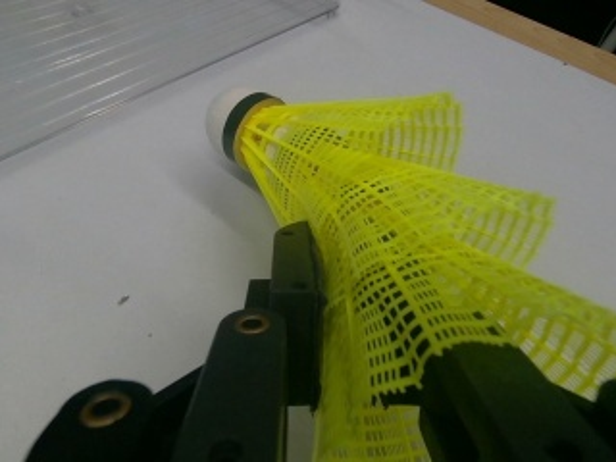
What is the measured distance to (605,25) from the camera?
1.284 metres

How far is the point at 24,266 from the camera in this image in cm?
12.8

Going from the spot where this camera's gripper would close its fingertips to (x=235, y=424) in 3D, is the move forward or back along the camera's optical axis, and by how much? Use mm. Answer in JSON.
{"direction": "back", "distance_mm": 63}

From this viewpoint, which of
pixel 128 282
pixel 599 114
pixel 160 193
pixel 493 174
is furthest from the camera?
pixel 599 114

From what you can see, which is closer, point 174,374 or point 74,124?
point 174,374

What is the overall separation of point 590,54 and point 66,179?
1.179 feet

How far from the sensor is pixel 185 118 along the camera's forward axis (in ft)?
0.589

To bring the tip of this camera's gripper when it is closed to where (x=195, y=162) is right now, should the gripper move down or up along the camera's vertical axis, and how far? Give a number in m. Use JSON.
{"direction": "up", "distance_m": 0.036}

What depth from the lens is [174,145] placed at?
0.554ft

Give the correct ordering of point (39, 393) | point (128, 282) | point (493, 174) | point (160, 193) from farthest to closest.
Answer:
point (493, 174) > point (160, 193) > point (128, 282) > point (39, 393)

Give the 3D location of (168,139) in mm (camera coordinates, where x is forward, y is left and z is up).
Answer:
(171, 57, 38)

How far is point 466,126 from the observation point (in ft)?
0.669

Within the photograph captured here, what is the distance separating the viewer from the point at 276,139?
0.115 metres

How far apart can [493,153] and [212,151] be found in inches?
5.00

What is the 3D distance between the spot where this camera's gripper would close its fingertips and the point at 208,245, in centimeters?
5.0

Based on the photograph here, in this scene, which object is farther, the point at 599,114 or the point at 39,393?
the point at 599,114

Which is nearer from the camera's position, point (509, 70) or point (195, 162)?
point (195, 162)

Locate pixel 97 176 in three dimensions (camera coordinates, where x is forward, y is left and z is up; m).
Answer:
(0.154, 0.079, 0.021)

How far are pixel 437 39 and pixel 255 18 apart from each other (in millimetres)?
110

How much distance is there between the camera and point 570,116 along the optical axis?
22.1 centimetres

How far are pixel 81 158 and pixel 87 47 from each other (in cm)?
7.6

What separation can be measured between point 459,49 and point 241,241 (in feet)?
0.622

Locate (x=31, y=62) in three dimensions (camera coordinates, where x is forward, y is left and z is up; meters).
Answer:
(0.186, 0.126, 0.077)

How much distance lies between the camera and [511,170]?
7.41 inches

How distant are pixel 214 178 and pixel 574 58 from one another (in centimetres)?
28.9

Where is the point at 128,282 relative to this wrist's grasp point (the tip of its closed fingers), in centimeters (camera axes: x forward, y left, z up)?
(1.7, 6.3, -0.7)

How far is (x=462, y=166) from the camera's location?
0.186m
